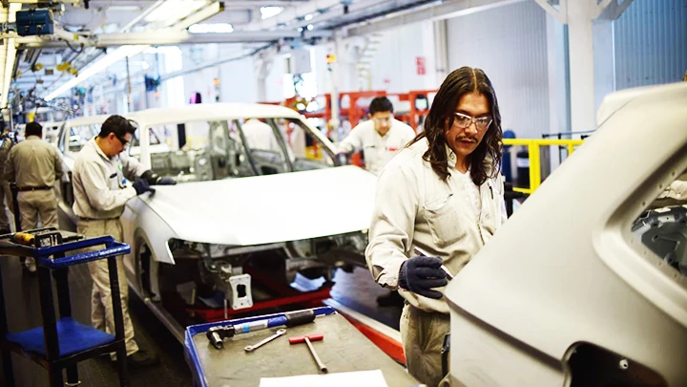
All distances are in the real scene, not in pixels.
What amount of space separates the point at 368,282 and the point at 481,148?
4.62 m

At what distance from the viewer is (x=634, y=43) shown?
36.2ft

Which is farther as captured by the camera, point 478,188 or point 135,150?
point 135,150

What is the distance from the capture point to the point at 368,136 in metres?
7.30

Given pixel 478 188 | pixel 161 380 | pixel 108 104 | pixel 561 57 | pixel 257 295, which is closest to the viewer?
pixel 478 188

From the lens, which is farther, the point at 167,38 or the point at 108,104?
the point at 108,104

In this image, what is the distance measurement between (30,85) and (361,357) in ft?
130

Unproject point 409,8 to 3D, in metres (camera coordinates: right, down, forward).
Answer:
(1.10, -3.06, 11.91)

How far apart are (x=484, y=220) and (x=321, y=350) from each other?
0.70m

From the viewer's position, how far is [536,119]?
1312 centimetres

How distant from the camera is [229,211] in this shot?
5.15 metres

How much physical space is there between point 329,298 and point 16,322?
274cm

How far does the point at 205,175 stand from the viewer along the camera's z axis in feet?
23.3

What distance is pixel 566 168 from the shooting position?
149 cm

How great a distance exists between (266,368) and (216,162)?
5.09m

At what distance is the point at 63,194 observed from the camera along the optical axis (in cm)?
943

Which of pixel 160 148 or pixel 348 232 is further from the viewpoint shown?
pixel 160 148

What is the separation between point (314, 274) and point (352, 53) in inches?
365

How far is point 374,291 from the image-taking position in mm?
6598

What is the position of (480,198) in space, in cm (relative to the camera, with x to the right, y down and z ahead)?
(47, 2, 247)

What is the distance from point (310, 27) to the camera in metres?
14.8

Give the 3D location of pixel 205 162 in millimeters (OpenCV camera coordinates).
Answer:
(-1368, -303, 7145)

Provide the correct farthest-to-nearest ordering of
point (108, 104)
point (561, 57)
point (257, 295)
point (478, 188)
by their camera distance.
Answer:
1. point (108, 104)
2. point (561, 57)
3. point (257, 295)
4. point (478, 188)
